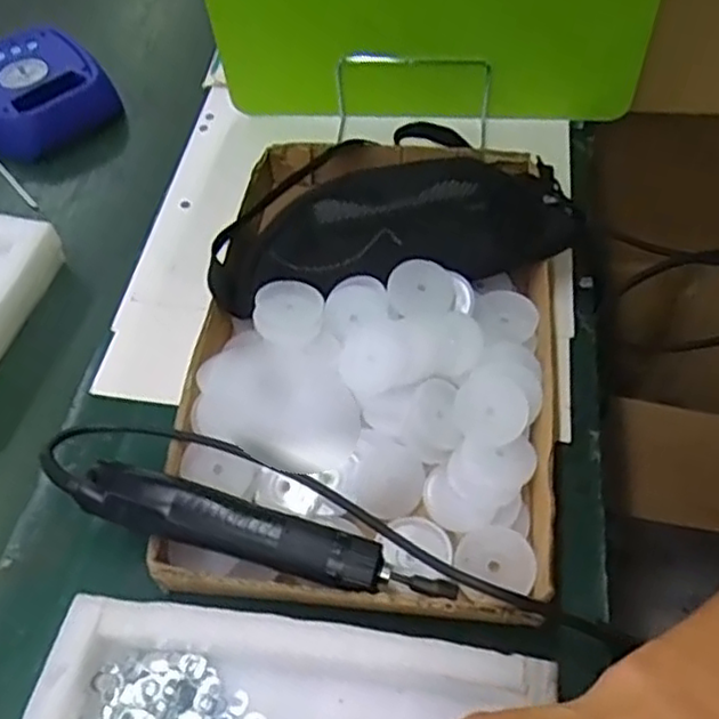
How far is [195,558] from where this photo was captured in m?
0.480

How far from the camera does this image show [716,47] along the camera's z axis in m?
1.023

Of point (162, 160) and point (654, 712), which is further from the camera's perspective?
point (162, 160)

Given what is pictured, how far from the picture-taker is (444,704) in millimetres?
427

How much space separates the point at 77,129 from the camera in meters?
0.779

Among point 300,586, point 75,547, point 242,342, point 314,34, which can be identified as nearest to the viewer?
point 300,586

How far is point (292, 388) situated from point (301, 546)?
0.385 ft

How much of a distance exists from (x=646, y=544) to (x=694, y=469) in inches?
9.04

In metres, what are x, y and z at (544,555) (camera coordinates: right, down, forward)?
(0.113, 0.119, 0.463)

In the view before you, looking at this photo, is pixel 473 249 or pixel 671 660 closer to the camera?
pixel 671 660

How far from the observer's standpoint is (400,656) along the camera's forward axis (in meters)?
0.428

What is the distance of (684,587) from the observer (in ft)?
3.660

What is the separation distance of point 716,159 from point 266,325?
0.632m

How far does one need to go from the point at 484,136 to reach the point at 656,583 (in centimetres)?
74.0

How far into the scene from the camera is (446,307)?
562 mm

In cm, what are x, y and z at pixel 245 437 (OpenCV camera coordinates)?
(-7.8, 5.4, 52.5)

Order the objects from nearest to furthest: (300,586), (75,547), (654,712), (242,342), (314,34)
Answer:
1. (654,712)
2. (300,586)
3. (75,547)
4. (242,342)
5. (314,34)

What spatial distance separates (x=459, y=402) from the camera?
20.94 inches

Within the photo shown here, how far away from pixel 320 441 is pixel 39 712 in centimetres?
22.8

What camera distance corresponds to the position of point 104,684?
0.444m

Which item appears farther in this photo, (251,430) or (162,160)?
(162,160)

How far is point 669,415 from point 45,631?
0.793 meters

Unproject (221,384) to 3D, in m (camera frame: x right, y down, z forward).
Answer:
(-0.098, 0.018, 0.543)
